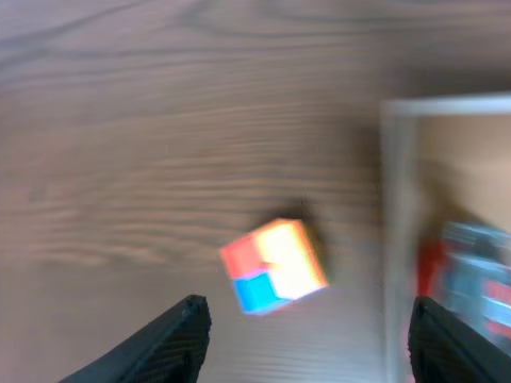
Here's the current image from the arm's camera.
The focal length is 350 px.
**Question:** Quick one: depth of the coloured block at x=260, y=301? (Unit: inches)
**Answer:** Around 8.9 inches.

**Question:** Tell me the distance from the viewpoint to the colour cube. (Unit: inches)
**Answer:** Around 9.1 inches.

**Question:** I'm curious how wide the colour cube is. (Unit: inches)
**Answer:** Around 2.3 inches.

